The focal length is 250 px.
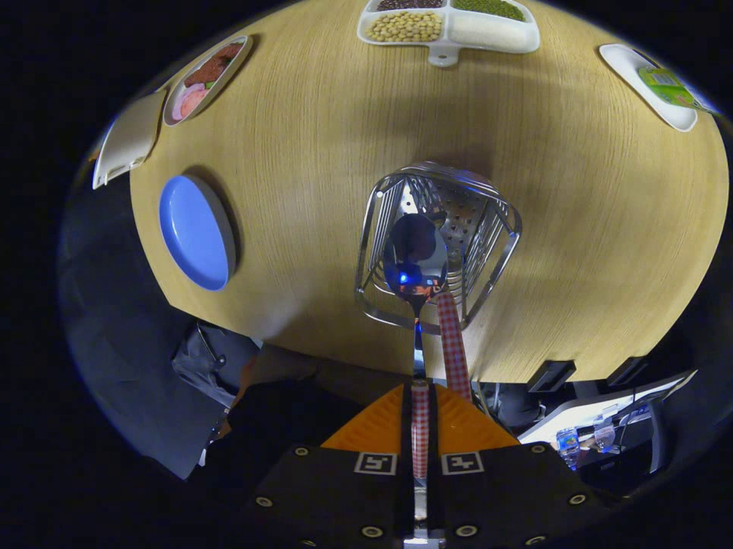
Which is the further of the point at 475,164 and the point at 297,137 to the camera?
the point at 297,137

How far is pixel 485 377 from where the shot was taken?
30.7cm

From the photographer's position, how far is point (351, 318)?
12.47 inches

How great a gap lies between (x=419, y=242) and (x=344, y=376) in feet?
1.025

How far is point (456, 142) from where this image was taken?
0.161 metres

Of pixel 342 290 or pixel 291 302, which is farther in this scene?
pixel 291 302

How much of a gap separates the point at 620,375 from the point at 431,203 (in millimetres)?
429

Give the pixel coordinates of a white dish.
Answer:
(631,75)

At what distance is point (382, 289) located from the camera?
26.5 cm

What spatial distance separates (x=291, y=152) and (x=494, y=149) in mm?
183

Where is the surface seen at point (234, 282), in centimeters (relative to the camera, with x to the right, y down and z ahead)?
(-21.7, 1.2, 36.6)

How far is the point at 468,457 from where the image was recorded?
2.13 inches

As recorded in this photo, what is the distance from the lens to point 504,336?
0.255 m

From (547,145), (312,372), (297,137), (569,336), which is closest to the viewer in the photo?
(547,145)

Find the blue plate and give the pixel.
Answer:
(197, 233)

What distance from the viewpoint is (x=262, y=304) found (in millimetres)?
371

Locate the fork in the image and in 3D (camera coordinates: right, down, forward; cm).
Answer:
[452,340], at (5.3, 4.8, 14.5)

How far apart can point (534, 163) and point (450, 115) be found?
0.259 ft

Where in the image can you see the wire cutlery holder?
(495, 220)

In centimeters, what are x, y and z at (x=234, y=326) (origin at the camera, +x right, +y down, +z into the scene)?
(-28.4, 11.8, 46.3)

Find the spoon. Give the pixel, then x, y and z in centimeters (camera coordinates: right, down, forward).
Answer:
(414, 255), at (2.7, -1.3, 13.9)

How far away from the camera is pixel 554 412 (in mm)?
296
